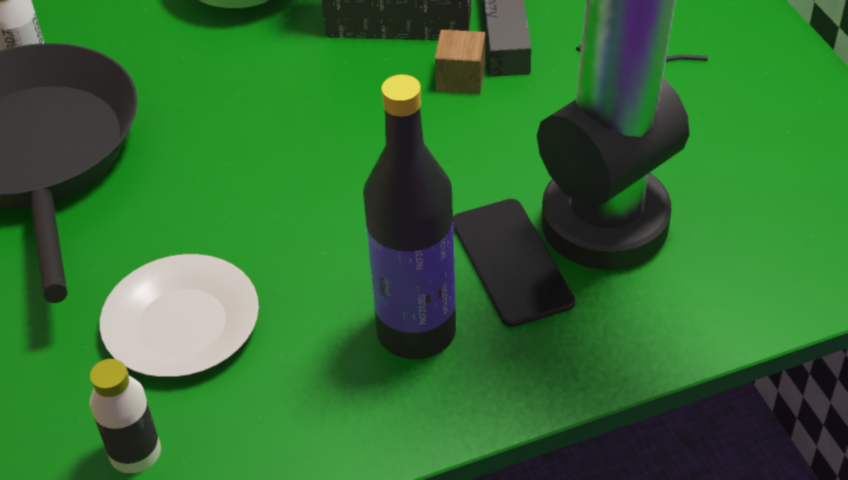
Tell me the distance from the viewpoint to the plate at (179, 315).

Roughly 1.31 m from the viewpoint.

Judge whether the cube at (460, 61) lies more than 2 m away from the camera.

no

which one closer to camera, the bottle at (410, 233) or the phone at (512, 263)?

It's the bottle.

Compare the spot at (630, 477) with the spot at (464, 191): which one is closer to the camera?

The spot at (464, 191), I think.

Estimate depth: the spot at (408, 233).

Depth: 1.15 m.

